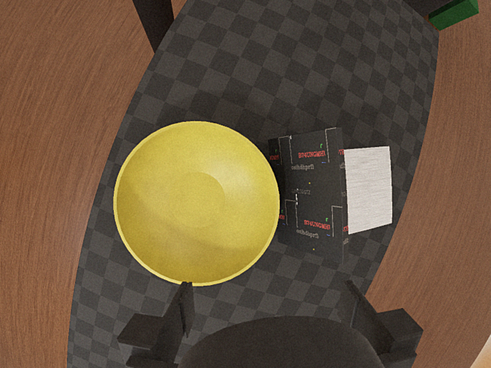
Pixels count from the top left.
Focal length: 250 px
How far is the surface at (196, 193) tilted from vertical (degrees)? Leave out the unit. 90
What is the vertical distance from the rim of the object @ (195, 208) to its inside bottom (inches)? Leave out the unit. 3
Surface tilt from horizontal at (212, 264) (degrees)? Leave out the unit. 53
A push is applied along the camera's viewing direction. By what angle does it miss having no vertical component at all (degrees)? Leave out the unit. 79
